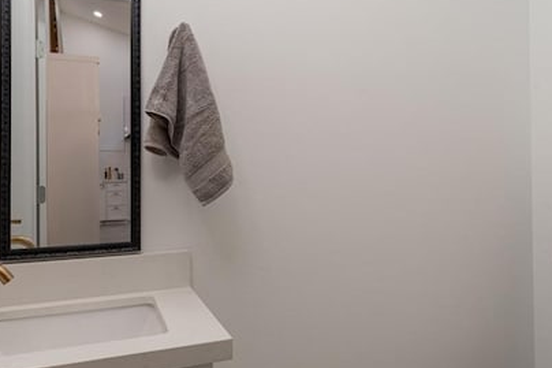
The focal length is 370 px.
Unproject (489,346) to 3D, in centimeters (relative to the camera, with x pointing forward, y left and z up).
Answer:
(166, -84, -64)

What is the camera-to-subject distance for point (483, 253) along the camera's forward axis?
163 centimetres

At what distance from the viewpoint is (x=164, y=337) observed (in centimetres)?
76

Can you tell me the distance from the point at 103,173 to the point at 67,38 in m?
0.38

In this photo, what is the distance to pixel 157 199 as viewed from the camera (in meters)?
1.07

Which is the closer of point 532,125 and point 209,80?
point 209,80

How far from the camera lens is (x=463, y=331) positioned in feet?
5.26

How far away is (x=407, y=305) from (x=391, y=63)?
0.89 m

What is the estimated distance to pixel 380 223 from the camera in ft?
4.62

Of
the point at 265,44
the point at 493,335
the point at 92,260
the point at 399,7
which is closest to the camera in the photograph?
the point at 92,260

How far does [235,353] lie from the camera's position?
3.95 ft

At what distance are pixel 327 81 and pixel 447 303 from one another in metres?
0.97

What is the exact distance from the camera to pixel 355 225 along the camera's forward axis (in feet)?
4.48

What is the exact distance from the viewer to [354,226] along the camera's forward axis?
53.7 inches

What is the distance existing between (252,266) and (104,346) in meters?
0.57

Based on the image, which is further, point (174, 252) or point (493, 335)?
point (493, 335)

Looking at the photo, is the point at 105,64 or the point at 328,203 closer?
the point at 105,64

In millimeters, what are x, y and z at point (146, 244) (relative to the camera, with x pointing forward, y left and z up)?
(1061, 379, -173)

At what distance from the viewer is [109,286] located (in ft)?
3.27

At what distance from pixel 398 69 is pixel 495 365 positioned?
1.25m

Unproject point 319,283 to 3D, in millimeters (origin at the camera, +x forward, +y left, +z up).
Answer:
(1314, -135, -333)

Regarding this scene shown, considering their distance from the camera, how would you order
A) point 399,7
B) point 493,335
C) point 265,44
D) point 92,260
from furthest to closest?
point 493,335, point 399,7, point 265,44, point 92,260

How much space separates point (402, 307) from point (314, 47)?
984 millimetres
